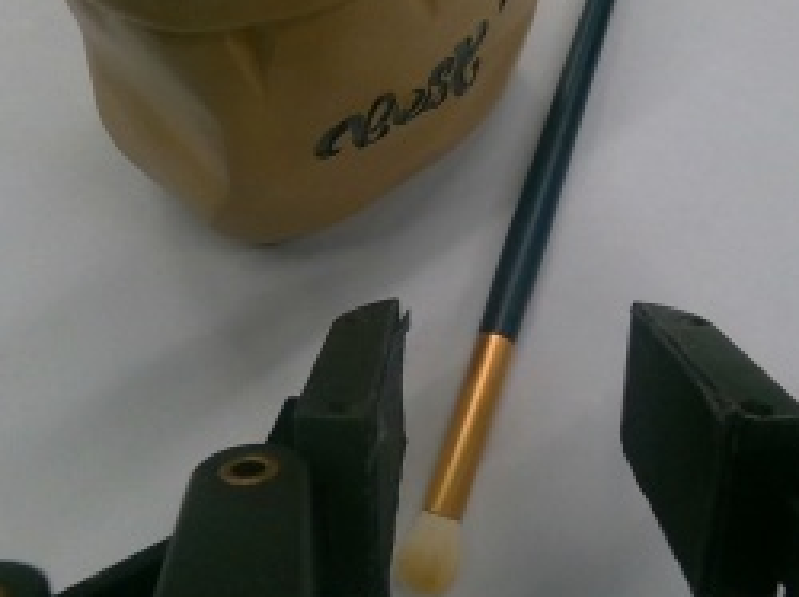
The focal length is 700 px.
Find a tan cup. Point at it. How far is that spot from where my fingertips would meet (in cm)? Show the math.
Where the fingertips would meet: pixel (508, 363), depth ~ 11.2 cm
Tan cup: pixel (295, 81), depth ~ 9.3 cm
Ahead = object depth - fingertip depth = 9.3 - 11.2 = -1.9 cm
Right of the fingertips ~ -3.0 cm
Down from the fingertips ~ -3.8 cm
Distance = sqrt(ahead**2 + right**2 + down**2) = sqrt((-1.9)**2 + (-3.0)**2 + (-3.8)**2) = 5.2 cm
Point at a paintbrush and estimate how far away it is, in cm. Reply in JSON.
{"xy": [429, 550], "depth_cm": 12.0}
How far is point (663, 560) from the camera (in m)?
0.127
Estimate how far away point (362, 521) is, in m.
0.076
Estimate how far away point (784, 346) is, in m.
0.135
